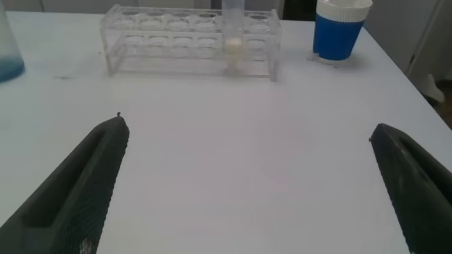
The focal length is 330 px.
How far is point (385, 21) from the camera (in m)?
1.46
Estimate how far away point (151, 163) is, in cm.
32.4
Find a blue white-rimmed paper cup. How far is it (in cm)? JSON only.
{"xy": [339, 20], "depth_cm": 45.4}
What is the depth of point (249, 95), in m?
0.43
